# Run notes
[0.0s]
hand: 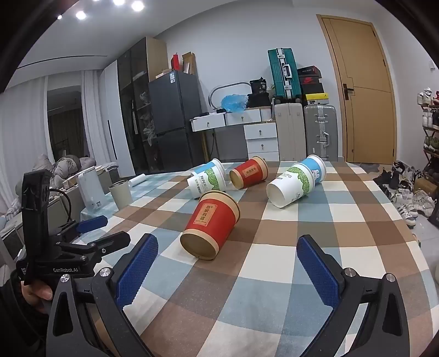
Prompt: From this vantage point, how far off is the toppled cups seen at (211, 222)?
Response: It's about 0.22 m away.

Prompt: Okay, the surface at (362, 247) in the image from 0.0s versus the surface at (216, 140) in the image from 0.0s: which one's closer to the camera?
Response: Closer: the surface at (362, 247) in the image from 0.0s

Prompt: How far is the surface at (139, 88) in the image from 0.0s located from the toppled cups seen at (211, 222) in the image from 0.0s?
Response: Just about 2.88 m.

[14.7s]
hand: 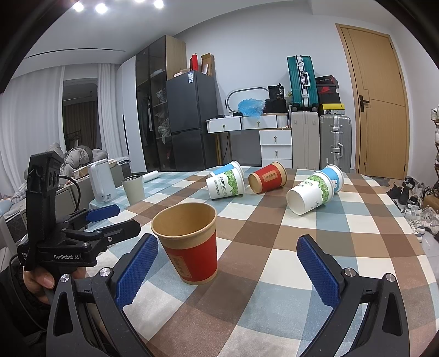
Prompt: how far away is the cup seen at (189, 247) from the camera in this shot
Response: The depth is 0.15 m.

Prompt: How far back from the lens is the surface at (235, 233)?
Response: The camera is 0.28 m from the surface at (235, 233).

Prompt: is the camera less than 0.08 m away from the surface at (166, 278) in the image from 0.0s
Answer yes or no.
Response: No.

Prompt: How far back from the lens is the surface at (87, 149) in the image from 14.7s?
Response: Maybe 1.32 m.

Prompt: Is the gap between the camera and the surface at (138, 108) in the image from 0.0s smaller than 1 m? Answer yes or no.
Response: No.

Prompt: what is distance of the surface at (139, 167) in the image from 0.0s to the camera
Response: 2.78 m, roughly.

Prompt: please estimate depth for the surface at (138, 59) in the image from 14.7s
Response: Maybe 2.11 m.

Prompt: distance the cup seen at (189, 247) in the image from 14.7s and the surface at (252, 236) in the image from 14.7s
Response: 0.14 m or so.

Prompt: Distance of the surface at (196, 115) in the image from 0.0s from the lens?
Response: Depth: 2.21 m.

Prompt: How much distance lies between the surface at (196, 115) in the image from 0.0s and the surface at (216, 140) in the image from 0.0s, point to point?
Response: Estimated: 0.47 m.

